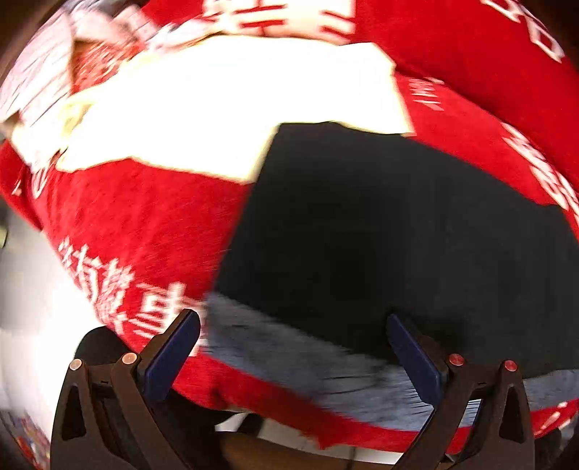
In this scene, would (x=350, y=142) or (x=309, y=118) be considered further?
(x=309, y=118)

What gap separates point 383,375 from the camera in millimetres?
103

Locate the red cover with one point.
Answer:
[138,224]

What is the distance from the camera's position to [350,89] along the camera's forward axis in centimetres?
21.1

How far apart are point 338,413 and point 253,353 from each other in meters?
0.066

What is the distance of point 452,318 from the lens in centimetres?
10.5

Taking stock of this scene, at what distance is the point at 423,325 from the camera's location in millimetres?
106

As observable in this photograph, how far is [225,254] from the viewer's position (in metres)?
0.132

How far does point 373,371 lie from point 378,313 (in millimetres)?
33

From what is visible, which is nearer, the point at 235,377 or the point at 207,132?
the point at 235,377

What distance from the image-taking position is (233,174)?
0.158 meters

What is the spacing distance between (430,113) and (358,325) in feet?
0.870

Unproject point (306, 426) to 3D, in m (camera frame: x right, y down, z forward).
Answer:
(0.010, 0.113, 0.107)

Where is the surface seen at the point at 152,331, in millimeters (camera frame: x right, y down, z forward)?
(-95, 58, 123)

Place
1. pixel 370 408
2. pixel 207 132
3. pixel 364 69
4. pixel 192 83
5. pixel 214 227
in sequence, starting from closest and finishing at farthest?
pixel 370 408
pixel 214 227
pixel 207 132
pixel 192 83
pixel 364 69

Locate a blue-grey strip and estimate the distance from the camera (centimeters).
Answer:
(290,354), 11.3 centimeters

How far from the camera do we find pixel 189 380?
11.5 centimetres

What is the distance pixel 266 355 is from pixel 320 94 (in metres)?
0.247

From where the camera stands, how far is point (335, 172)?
0.139 meters
